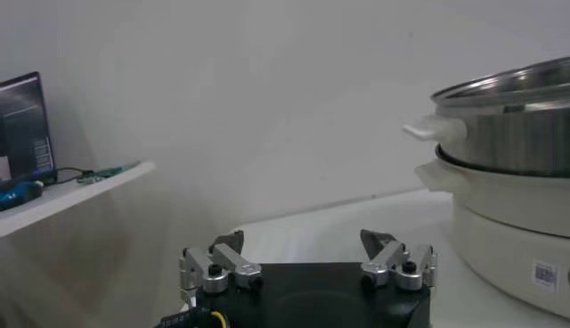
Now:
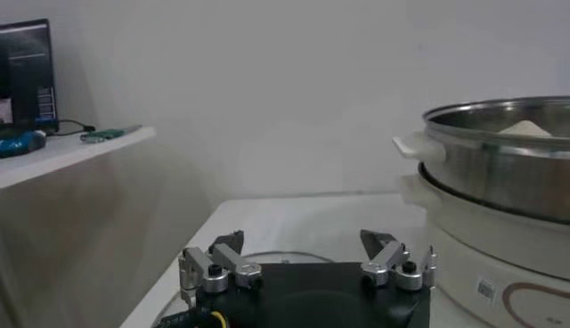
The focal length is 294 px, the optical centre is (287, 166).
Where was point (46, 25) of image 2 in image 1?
[37, 77]
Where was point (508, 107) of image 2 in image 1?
[521, 76]
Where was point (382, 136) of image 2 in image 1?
[388, 134]
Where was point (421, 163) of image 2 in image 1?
[438, 147]
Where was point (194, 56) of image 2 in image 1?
[185, 84]
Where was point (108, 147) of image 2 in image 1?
[107, 185]
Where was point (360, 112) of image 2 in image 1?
[361, 113]
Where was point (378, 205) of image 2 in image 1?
[397, 205]
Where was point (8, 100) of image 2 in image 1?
[5, 158]
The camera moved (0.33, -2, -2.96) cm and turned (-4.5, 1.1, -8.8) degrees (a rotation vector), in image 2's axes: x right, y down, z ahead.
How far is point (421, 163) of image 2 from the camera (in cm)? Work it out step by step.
In image 1: (438, 147)
Lens distortion: small
Without the rotation = (438, 147) rotated by (4.5, -1.1, 8.8) degrees = (435, 147)
Disparity in y = 147 - 163 = -16 px
Pixels from centre = 147 - 166 = -19 px
Depth = (focal length * move down - pixels from centre * move ahead) / disparity = (294 * (-2) - (-19) * (-2.96)) / (-16) = (-588 - 56.24) / (-16) = -644.24 / (-16) = 40.3 cm
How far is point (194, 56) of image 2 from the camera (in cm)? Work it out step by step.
In image 1: (185, 84)
Lens distortion: small
Without the rotation = (185, 84) rotated by (4.5, -1.1, 8.8) degrees = (192, 42)
Disparity in y = 42 - 56 = -14 px
Pixels from centre = 42 - 166 = -124 px
Depth = (focal length * move down - pixels from centre * move ahead) / disparity = (294 * (-2) - (-124) * (-2.96)) / (-14) = (-588 - 367.04) / (-14) = -955.04 / (-14) = 68.2 cm
